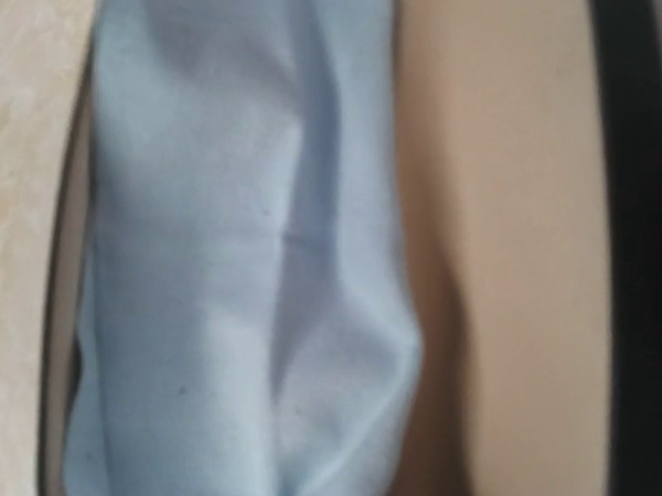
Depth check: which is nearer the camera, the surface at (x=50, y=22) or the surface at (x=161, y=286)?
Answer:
The surface at (x=161, y=286)
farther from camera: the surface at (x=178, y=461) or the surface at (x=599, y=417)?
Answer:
The surface at (x=178, y=461)
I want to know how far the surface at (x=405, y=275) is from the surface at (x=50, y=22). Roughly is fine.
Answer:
About 168 mm
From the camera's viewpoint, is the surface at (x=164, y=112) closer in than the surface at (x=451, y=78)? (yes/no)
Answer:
No
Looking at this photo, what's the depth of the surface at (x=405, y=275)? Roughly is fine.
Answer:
About 120 mm
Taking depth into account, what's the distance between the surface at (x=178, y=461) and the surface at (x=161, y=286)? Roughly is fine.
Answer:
About 49 mm
